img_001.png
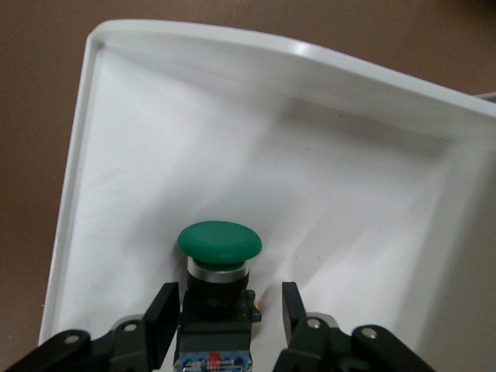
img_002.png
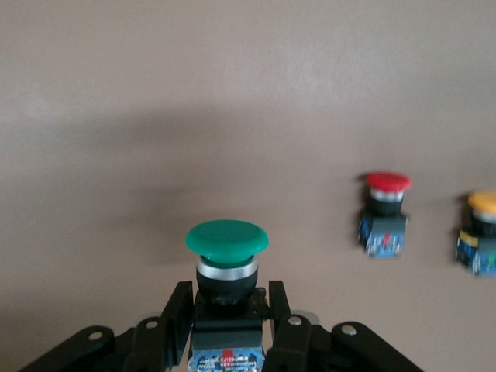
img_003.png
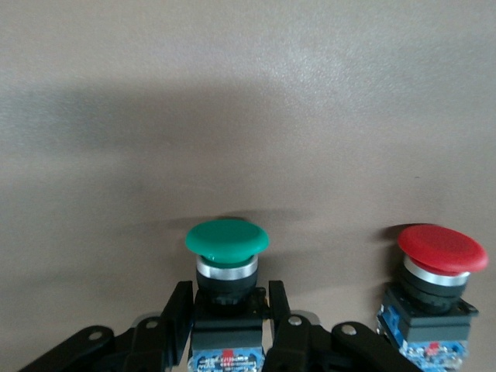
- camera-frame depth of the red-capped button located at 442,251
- 14.4 centimetres
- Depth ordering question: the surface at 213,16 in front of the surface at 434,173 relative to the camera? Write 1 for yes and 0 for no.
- 1
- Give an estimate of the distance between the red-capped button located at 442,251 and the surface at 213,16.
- 15.1 centimetres
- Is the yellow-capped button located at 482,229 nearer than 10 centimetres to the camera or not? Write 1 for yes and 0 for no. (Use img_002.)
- 0
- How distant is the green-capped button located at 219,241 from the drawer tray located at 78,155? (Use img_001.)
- 7.4 centimetres
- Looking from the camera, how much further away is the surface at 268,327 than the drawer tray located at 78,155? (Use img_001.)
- 3.6 centimetres
